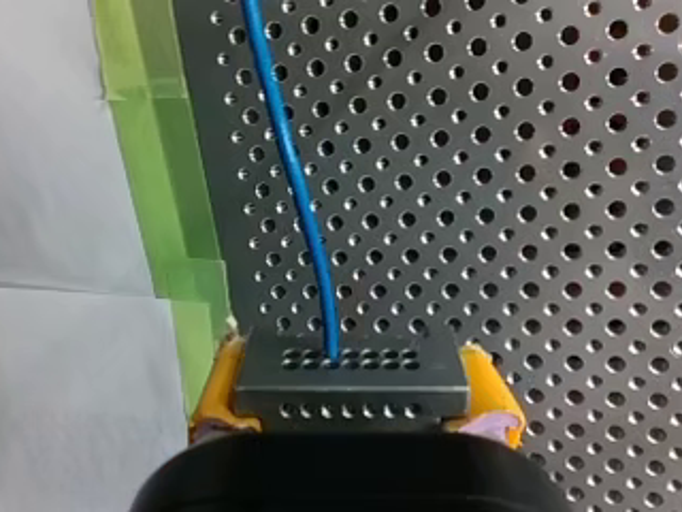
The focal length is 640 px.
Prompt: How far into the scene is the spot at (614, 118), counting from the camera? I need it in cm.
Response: Roughly 30 cm.

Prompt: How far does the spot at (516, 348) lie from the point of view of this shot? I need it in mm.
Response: About 341 mm.

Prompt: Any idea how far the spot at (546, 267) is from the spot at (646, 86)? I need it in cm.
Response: That's roughly 9 cm.

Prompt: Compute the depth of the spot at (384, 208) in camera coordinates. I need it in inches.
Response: Its depth is about 13 in.

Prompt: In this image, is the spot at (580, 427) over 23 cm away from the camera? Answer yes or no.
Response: yes

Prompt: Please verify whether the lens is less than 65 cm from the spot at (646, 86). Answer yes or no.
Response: yes

